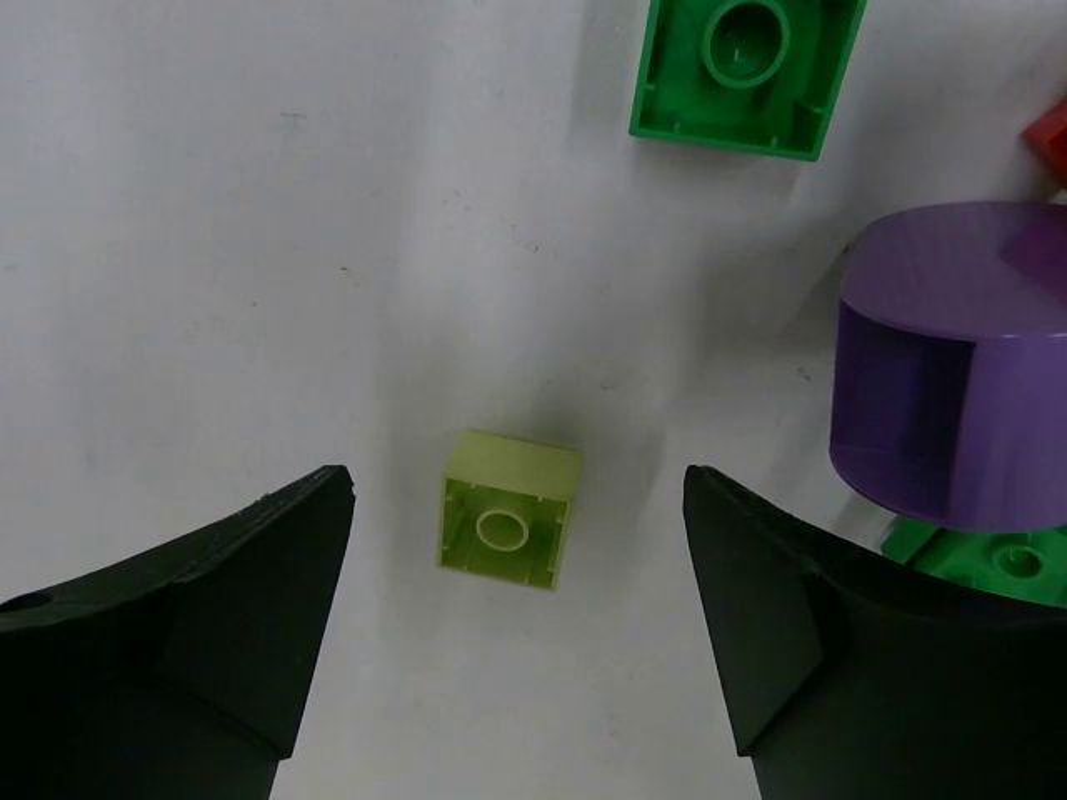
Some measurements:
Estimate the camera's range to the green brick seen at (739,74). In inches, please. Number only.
4.2
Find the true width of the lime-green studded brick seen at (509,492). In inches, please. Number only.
1.2
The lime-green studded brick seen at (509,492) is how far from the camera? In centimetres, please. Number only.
16.3
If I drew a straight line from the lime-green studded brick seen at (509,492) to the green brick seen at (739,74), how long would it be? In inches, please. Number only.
4.0
